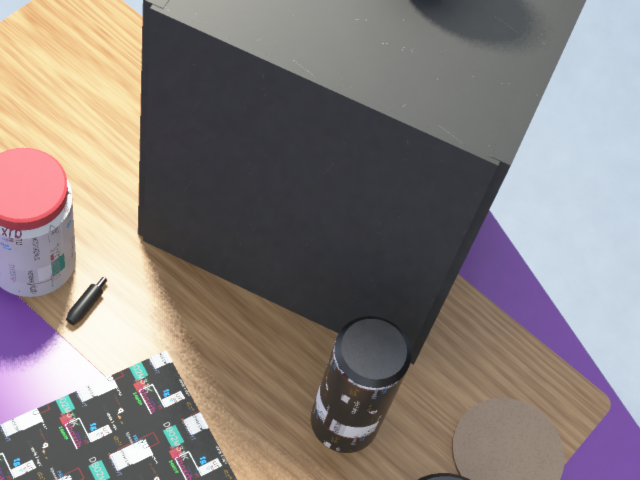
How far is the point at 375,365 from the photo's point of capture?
0.84 meters

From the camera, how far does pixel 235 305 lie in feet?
3.29

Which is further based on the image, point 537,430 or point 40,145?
point 40,145

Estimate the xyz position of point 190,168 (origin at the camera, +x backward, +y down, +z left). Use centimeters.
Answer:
(-90.1, -5.1, 9.3)

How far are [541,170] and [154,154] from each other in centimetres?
128.2

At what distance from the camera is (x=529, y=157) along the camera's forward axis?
2102mm

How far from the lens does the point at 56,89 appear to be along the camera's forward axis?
108.3cm

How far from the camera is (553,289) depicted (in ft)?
6.50

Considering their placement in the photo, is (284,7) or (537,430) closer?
(284,7)

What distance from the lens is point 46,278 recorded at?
3.144 ft

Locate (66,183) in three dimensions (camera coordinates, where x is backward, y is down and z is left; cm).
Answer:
(-90.4, -4.1, 18.2)

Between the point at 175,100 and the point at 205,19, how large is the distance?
0.08m

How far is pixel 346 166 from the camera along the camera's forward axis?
81.6cm

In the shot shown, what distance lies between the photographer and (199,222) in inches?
37.69

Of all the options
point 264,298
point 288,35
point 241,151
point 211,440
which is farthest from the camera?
point 264,298

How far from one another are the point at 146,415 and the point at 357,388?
0.585ft

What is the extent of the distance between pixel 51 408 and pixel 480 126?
0.39 meters
